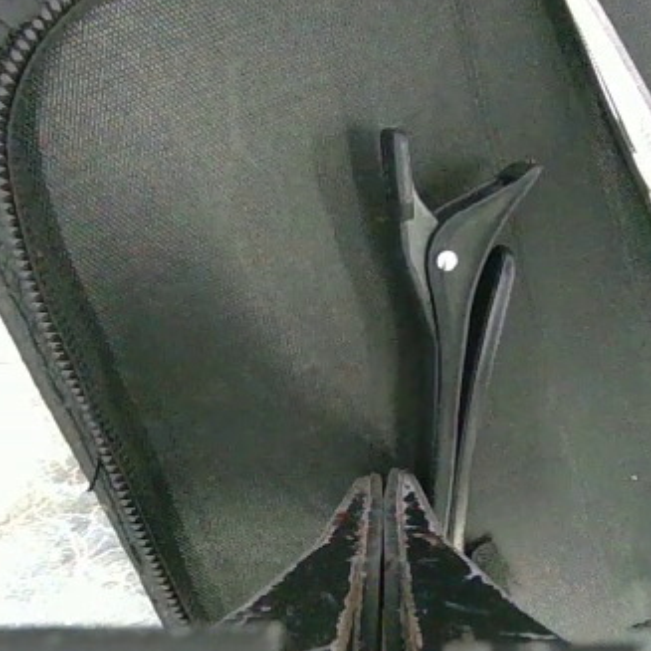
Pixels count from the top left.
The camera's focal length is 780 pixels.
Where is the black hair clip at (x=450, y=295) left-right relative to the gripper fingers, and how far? 12 millimeters to the right
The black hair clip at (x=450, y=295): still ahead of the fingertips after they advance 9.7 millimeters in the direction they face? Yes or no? yes
